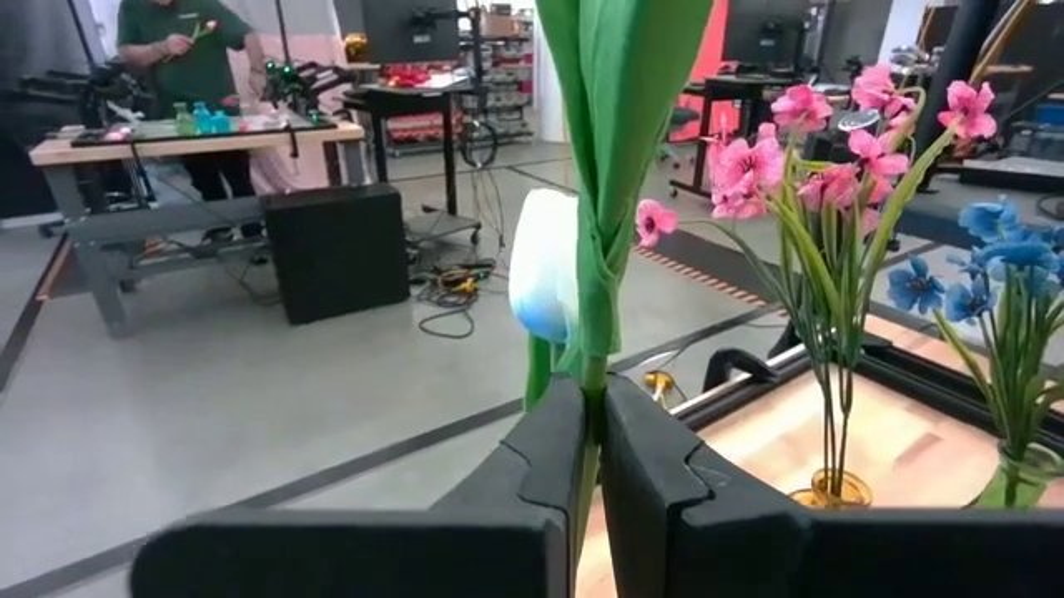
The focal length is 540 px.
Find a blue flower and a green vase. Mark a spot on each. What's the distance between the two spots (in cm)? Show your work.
Blue flower: at (918, 289), depth ≈ 31.0 cm
Green vase: at (1014, 490), depth ≈ 36.5 cm
Gap across the image ≈ 17.2 cm
Depth gap = 36.5 - 31.0 = 5.5 cm
Straight-line distance = sqrt(gap across the image^2 + depth gap^2) = sqrt(17.2^2 + 5.5^2) = 18.1 cm
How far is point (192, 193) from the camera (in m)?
2.740
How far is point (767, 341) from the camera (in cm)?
253.9
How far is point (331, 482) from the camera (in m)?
1.717
